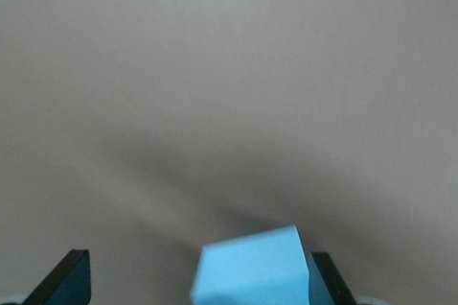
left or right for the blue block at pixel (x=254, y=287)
Should be right.

